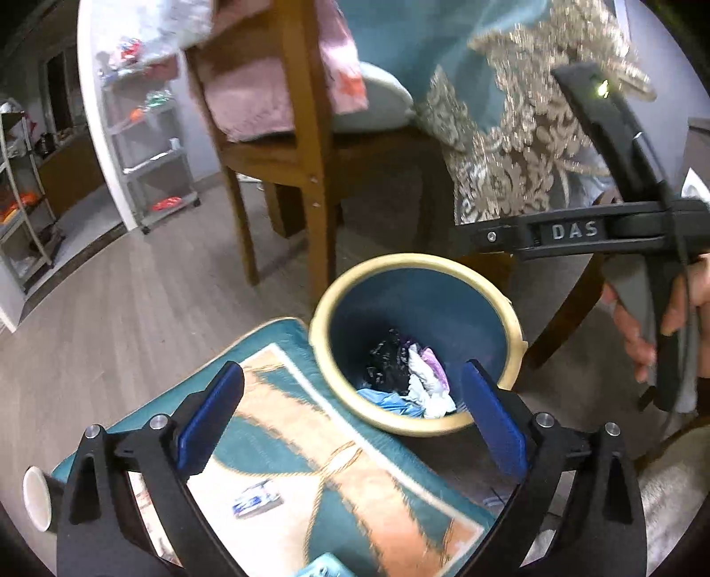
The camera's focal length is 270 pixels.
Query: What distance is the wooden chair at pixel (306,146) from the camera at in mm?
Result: Around 319 millimeters.
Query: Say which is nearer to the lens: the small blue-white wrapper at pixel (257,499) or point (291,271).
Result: The small blue-white wrapper at pixel (257,499), by the look of it.
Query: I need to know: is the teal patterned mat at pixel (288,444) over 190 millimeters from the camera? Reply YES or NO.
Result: YES
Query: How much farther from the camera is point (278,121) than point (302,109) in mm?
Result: Something like 52 millimeters.
